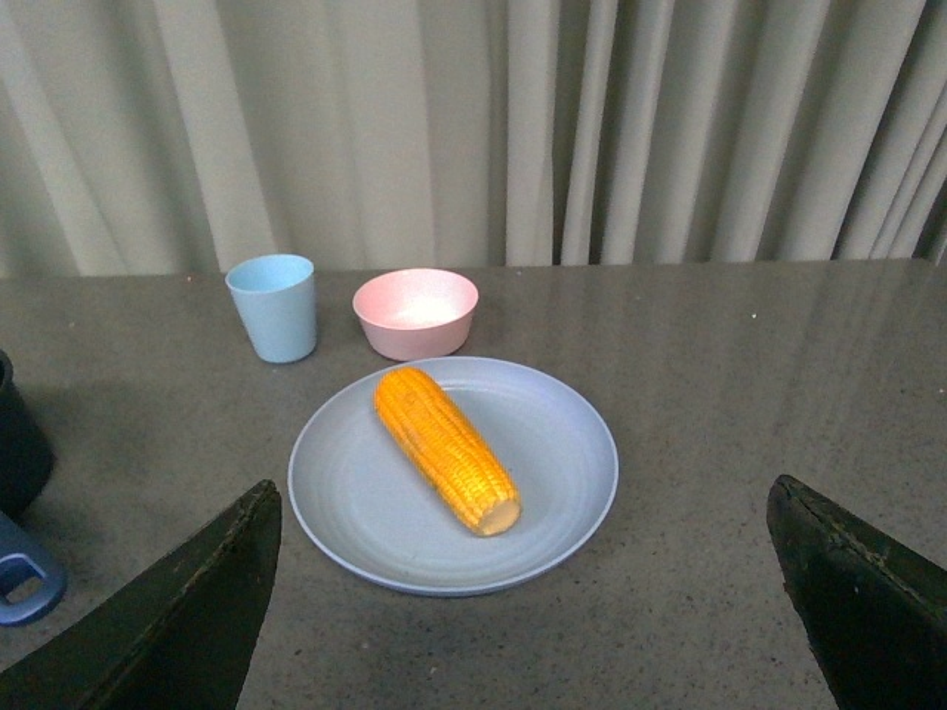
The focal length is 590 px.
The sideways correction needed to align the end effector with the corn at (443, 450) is 2.9 centimeters to the left.
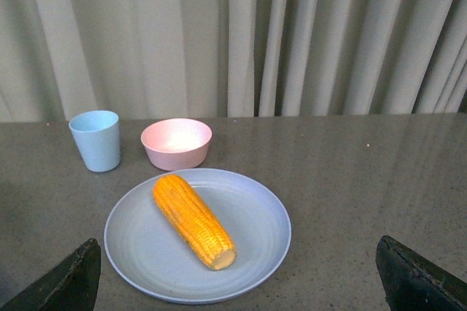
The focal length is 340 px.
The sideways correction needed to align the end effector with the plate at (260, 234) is 5.4 centimeters to the right.
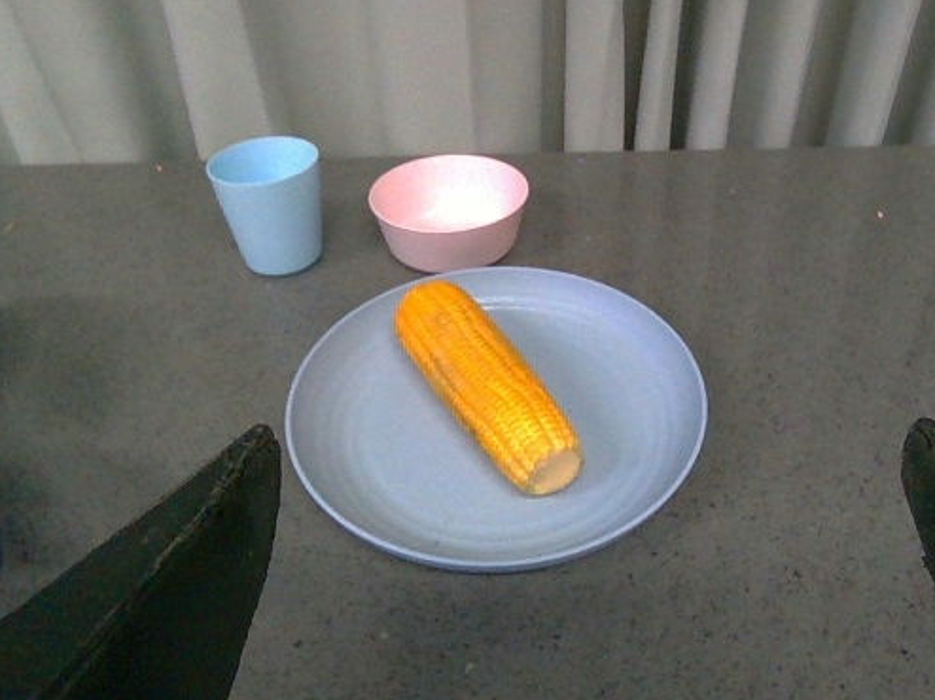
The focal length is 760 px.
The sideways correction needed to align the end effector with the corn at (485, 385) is 3.0 centimeters to the left.
